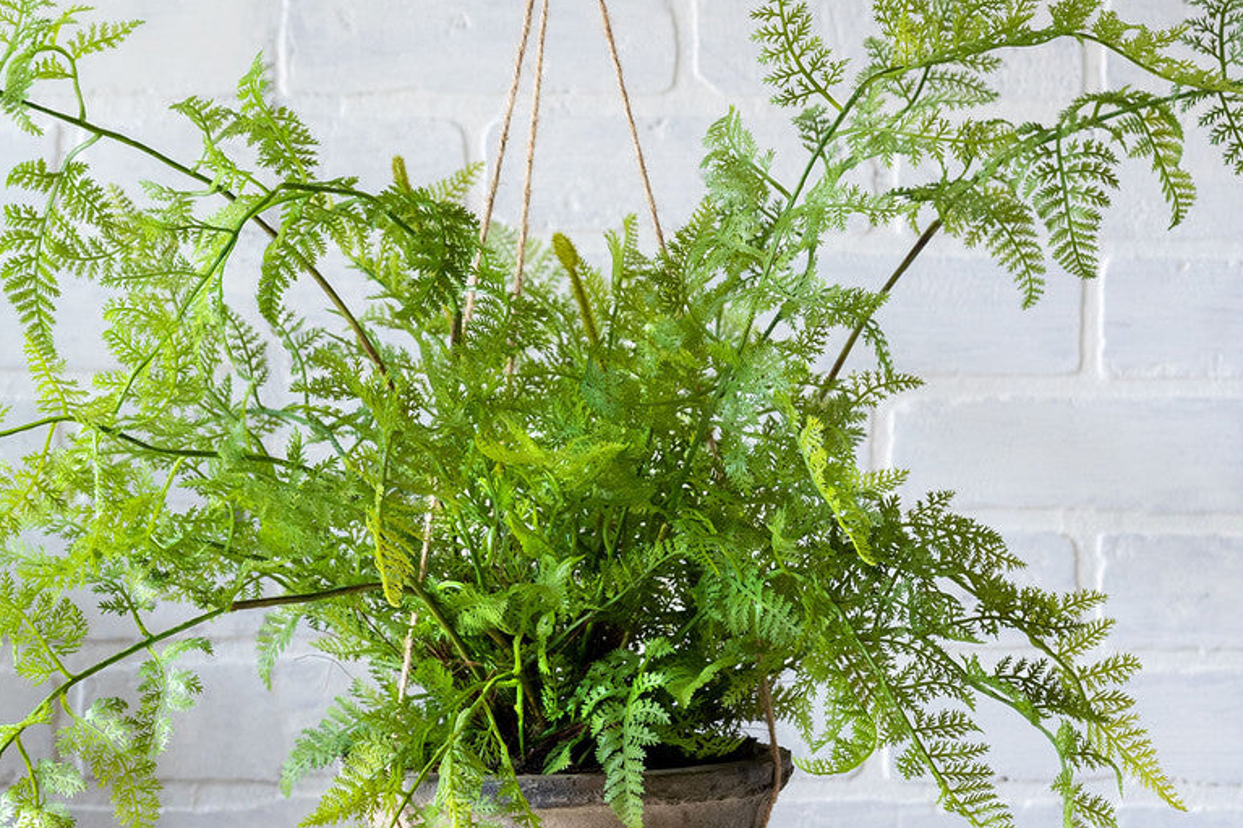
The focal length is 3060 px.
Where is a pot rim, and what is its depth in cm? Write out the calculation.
Pixel: (657, 783)
Opposite edges: (420, 798), (793, 770)
Span in the image = sqrt((793 - 420)**2 + (798 - 770)**2) = 374 px
Real span ~ 14.9 cm
Depth = focal length * real span / span in the image = 3060 * 14.9 / 374 = 121.9 cm
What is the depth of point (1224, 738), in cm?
171.9
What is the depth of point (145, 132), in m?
1.728
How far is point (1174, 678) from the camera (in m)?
1.722
